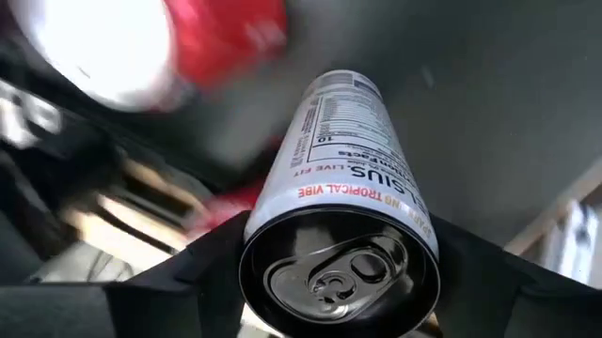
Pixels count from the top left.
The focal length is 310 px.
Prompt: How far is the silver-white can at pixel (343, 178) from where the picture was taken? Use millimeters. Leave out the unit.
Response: 79

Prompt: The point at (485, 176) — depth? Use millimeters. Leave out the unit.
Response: 231

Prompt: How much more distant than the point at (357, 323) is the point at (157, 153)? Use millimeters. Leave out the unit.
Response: 183

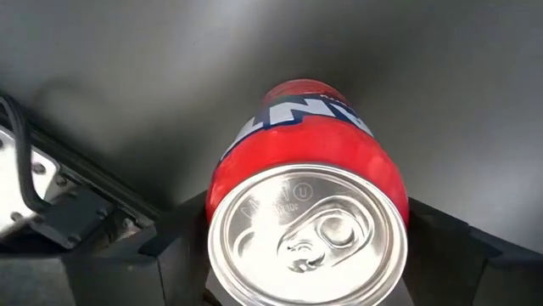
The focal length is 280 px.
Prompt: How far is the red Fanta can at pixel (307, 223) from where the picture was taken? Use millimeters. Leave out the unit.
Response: 79

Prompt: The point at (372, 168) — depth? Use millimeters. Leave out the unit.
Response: 75

